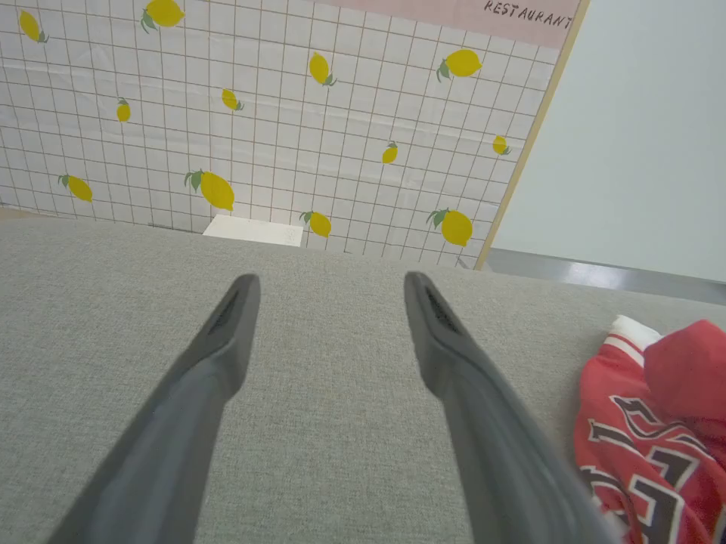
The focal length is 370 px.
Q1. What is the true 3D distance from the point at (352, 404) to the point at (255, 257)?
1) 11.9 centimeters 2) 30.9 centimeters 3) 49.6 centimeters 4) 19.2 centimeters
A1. 4

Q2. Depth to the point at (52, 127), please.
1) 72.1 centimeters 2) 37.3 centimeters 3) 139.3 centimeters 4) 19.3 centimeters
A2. 1

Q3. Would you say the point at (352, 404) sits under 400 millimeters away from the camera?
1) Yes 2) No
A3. 1

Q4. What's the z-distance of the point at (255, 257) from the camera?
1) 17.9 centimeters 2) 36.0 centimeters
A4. 2

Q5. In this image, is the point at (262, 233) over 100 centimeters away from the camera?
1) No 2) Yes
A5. 1

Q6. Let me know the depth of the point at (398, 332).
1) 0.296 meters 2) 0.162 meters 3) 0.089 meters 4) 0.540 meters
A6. 1

